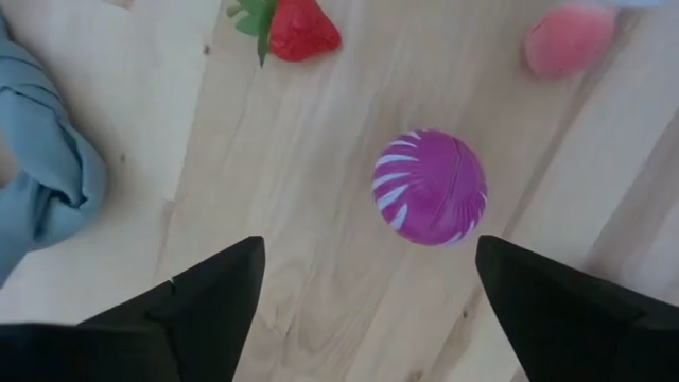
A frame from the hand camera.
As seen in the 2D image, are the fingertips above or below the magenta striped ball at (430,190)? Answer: below
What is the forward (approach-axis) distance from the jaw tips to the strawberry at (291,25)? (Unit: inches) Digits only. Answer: 2.9
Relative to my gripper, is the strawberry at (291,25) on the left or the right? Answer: left
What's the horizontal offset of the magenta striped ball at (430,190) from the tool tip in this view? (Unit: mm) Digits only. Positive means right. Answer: 27
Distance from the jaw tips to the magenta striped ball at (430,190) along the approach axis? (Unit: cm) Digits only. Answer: 4.0
